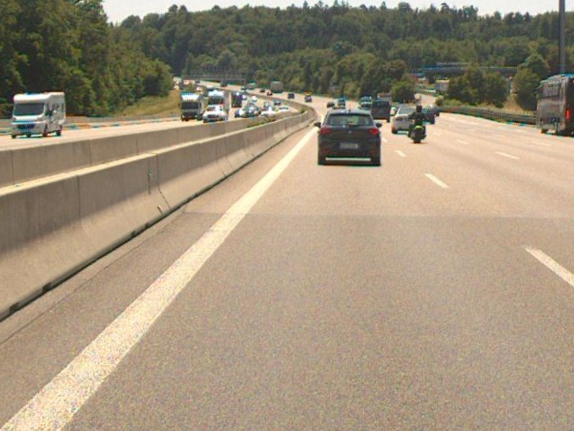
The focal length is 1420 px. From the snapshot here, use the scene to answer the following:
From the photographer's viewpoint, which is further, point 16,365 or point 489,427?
point 16,365

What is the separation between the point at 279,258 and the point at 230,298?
9.89ft

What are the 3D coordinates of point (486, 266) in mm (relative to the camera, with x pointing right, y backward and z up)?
(1973, -13997, -476)

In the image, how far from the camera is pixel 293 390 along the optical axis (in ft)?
26.0

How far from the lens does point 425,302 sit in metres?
11.5

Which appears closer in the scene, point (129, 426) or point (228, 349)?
point (129, 426)

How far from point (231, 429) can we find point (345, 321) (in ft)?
11.5

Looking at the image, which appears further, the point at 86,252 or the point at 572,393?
the point at 86,252

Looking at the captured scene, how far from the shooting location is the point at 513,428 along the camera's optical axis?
699 centimetres

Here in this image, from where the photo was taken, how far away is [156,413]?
24.2 ft

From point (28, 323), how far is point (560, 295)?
4.41 m

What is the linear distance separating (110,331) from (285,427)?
3.24 m

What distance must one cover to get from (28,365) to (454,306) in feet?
12.6

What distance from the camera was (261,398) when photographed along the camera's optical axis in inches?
306

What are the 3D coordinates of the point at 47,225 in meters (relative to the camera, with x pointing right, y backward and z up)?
(-2.08, -12.54, -0.07)

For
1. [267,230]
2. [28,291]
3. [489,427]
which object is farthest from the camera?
[267,230]

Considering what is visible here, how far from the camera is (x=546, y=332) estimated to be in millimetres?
9916

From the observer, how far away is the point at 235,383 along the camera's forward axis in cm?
818

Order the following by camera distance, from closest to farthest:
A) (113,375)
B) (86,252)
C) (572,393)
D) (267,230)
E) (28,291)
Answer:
1. (572,393)
2. (113,375)
3. (28,291)
4. (86,252)
5. (267,230)

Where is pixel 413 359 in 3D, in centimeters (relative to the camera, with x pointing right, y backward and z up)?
(79, -888, -85)

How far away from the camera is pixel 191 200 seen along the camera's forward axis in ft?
75.0

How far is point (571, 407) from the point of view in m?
7.54

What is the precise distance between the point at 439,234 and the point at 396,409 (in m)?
10.2
